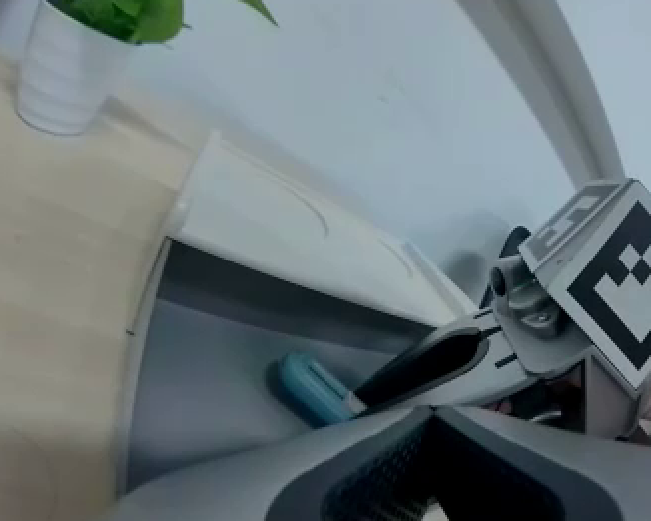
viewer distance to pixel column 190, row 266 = 16.8 cm
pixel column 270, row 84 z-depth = 66.4 cm
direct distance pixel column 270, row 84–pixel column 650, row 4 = 123.9 cm
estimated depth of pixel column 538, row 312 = 11.6 cm
